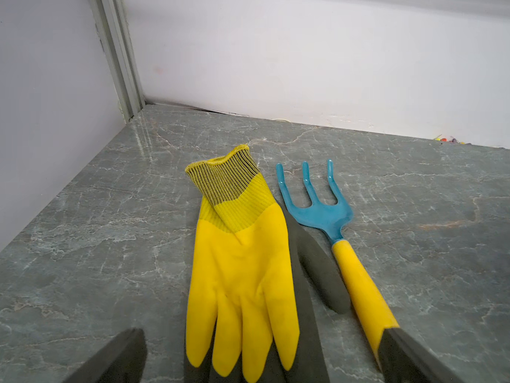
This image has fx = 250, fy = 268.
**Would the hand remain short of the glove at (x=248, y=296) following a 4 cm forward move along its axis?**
yes

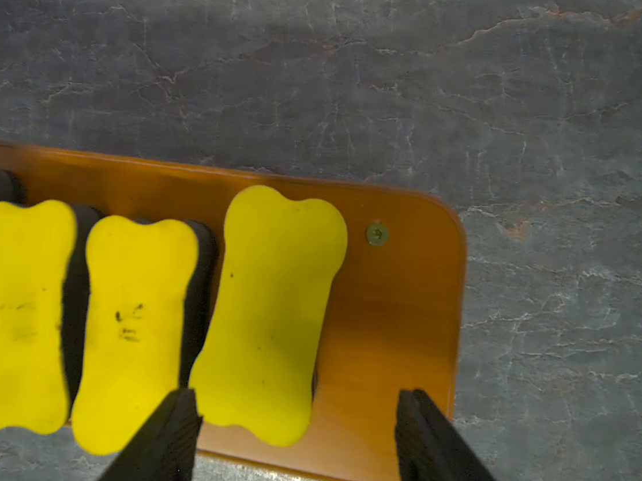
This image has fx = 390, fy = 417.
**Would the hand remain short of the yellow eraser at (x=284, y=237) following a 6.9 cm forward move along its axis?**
no

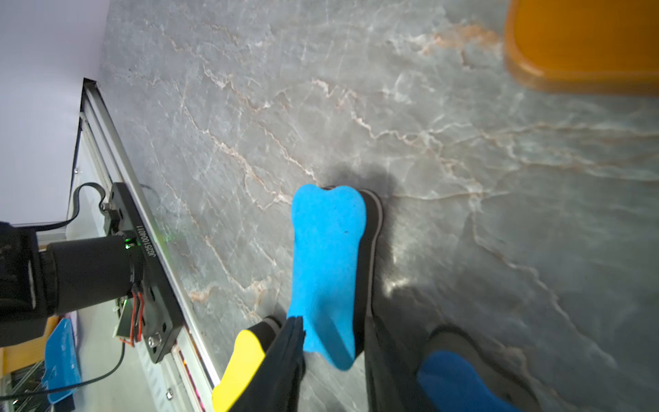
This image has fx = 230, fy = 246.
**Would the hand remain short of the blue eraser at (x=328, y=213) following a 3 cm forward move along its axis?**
no

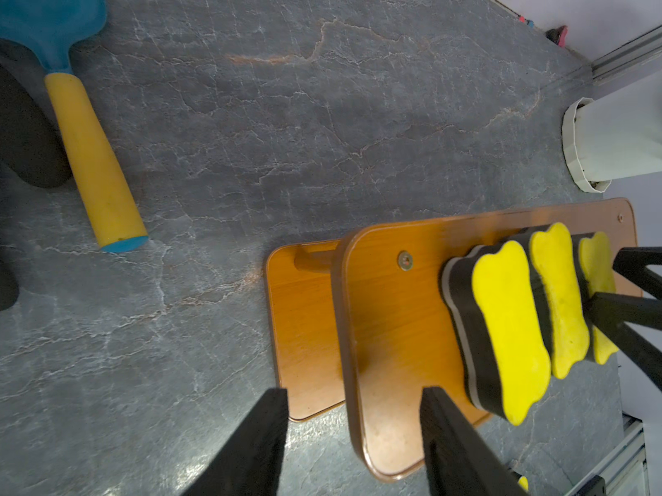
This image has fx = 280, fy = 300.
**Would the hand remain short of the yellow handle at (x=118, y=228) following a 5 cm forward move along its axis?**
yes

